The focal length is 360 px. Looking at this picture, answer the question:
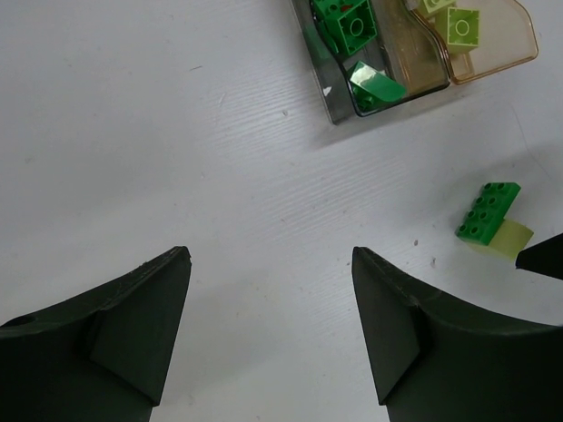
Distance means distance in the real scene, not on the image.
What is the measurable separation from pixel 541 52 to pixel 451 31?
11.6 centimetres

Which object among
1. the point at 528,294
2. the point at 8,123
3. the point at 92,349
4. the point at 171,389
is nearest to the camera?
the point at 92,349

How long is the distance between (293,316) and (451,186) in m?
0.20

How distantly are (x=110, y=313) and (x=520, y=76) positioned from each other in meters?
0.41

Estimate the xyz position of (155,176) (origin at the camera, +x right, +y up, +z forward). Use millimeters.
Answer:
(-104, 28, 292)

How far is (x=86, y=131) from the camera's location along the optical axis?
28.1cm

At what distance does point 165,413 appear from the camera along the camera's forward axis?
0.31 meters

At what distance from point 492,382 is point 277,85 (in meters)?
0.29

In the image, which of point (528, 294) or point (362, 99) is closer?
point (362, 99)

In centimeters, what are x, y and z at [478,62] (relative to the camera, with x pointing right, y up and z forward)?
(18.7, 14.2, 33.6)

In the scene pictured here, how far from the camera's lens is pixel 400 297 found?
0.293 feet

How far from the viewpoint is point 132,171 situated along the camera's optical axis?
0.948ft

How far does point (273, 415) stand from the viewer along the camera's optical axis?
32.3 cm

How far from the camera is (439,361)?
0.07 meters

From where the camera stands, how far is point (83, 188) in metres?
0.28

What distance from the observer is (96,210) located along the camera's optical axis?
0.938 ft

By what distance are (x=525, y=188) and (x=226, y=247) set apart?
0.995 ft

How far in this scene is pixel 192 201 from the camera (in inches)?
11.77

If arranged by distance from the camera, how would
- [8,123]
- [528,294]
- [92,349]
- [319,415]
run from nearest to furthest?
[92,349]
[8,123]
[319,415]
[528,294]

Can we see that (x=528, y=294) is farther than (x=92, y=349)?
Yes

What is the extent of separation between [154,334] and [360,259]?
0.08 meters

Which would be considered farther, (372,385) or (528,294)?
(528,294)

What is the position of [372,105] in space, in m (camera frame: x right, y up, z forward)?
(0.076, 0.088, 0.297)
